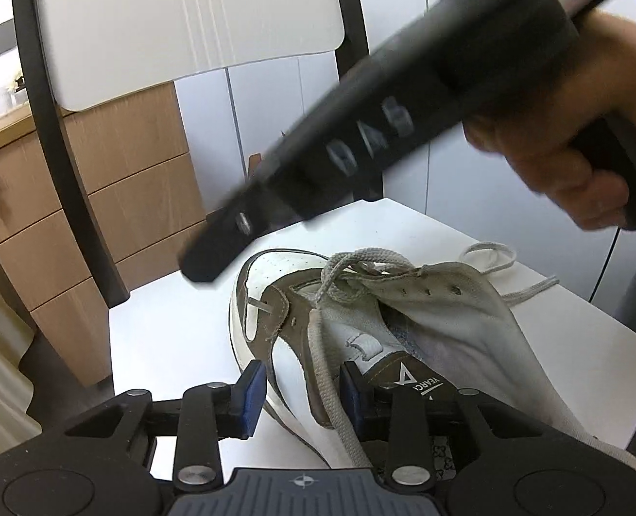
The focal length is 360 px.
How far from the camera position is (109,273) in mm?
308

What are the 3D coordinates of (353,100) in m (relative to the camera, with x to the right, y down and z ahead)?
(0.007, -0.030, 0.065)

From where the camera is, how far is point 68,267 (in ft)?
1.782

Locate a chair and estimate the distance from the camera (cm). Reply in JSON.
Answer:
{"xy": [172, 327], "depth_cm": 28.5}

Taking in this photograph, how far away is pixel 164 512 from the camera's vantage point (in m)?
0.047

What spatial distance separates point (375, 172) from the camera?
0.075 m

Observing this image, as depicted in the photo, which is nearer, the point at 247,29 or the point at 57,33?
the point at 57,33

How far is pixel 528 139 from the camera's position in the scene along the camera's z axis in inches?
3.94

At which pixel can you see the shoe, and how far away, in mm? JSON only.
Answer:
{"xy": [357, 347], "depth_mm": 142}

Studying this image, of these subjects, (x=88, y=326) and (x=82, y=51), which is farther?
(x=88, y=326)

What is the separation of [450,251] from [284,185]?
0.290m

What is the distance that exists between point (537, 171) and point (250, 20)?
0.305 metres

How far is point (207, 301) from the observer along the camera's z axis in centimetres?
31.0

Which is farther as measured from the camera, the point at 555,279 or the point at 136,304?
the point at 136,304

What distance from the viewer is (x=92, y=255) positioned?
0.293 metres

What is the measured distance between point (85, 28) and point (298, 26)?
20.8cm

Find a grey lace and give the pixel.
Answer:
(333, 386)

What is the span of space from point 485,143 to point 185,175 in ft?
2.010

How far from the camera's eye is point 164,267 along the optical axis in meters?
0.683

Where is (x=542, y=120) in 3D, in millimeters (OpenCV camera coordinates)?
(71, -44, 93)
